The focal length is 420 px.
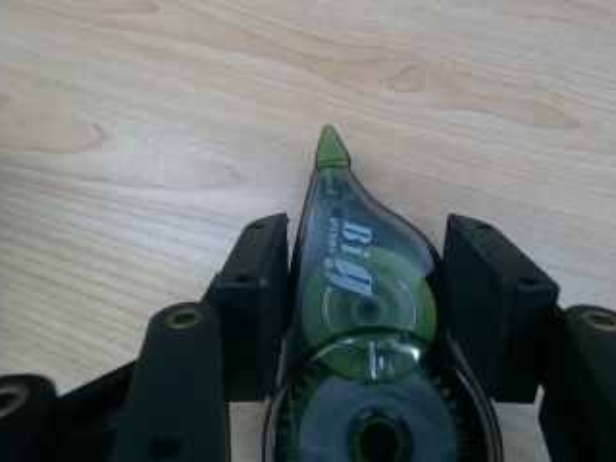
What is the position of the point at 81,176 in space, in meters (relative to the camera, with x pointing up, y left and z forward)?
(0.017, 0.071, 0.134)

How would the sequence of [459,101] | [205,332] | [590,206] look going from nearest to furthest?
[205,332] < [590,206] < [459,101]

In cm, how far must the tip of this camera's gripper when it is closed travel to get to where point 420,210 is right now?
2.6

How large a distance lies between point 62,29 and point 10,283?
10.6cm

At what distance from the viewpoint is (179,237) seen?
0.123 metres

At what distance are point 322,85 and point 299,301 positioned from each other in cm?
9.4

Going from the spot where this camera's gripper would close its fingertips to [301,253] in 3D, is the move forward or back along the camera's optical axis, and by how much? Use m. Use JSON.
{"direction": "back", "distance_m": 0.027}

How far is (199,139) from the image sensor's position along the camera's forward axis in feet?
0.456

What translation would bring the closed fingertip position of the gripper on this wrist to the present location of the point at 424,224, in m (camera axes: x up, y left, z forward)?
(0.008, -0.021, 0.009)

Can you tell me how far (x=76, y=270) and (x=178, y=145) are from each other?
0.160 feet

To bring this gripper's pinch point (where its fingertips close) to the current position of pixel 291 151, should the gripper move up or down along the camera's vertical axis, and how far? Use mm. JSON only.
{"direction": "up", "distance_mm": 32}

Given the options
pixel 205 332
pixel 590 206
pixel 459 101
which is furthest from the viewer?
pixel 459 101

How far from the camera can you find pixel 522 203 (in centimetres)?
12.3

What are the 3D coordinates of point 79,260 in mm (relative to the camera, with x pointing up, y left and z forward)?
(-9, 65, 121)

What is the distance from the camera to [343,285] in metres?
0.079

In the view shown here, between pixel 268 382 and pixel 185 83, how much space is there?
0.379 feet

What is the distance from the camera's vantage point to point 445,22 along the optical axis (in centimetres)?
16.0

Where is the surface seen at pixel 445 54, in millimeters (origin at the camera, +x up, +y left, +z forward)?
(65, -51, 152)

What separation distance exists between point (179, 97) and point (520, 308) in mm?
128

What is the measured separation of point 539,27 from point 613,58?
2.8 cm

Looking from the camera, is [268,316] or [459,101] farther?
[459,101]

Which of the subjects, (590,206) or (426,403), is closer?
(426,403)

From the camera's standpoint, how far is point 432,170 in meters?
0.130

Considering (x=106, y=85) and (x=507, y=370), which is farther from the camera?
(x=106, y=85)

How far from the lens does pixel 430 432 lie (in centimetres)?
6.7

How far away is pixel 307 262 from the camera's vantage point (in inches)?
3.26

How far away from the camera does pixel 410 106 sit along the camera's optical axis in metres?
0.141
